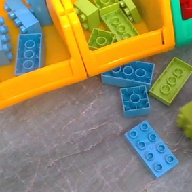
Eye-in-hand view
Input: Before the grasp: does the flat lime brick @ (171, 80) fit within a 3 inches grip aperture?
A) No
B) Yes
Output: B
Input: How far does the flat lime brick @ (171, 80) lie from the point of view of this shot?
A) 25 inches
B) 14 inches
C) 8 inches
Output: B
